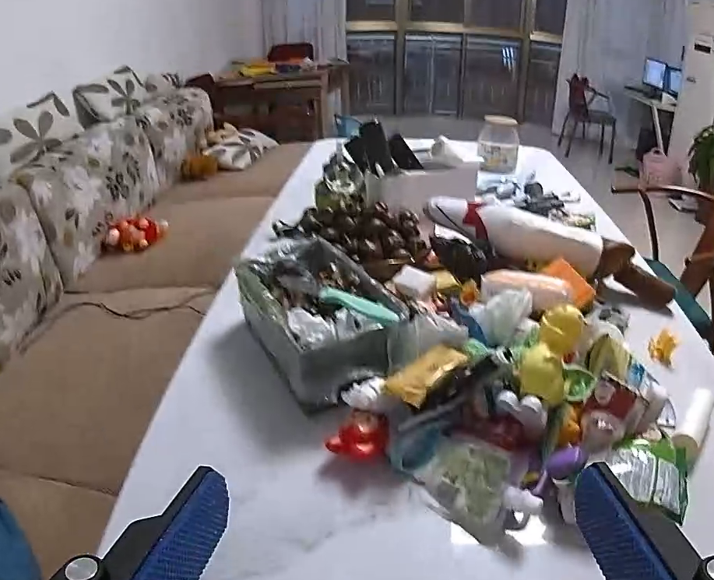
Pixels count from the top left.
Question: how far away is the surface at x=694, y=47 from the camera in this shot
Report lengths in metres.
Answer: approximately 2.892 m

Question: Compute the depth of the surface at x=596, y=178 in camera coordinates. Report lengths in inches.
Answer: approximately 144.6 in

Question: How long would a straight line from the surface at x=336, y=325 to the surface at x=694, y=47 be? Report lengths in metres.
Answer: approximately 4.216 m

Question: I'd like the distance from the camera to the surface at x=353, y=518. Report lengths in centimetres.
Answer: approximately 41.5 cm

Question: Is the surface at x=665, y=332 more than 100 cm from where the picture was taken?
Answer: no

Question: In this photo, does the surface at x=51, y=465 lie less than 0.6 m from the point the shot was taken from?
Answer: no

